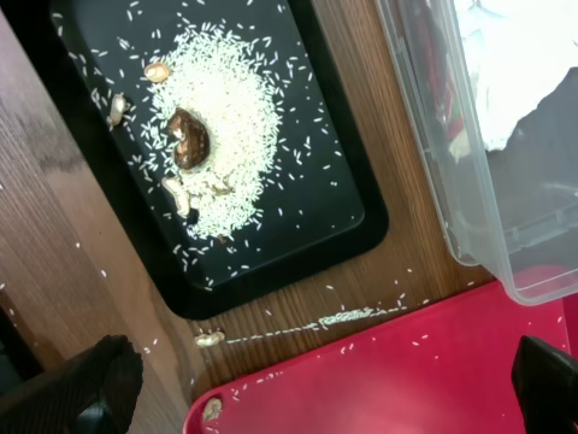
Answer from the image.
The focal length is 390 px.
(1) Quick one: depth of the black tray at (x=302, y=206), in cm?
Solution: 34.0 cm.
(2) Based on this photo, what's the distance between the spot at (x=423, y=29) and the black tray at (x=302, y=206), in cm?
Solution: 16.8 cm.
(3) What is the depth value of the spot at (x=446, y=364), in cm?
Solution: 38.2 cm.
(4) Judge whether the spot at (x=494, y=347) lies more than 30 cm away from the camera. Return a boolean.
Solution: True
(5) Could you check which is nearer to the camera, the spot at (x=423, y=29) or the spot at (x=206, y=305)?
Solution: The spot at (x=423, y=29).
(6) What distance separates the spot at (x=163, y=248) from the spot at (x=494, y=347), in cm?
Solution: 33.5 cm.
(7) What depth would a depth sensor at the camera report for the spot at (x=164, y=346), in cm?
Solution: 36.5 cm.
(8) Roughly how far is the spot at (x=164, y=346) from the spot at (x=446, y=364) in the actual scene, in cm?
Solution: 27.4 cm.
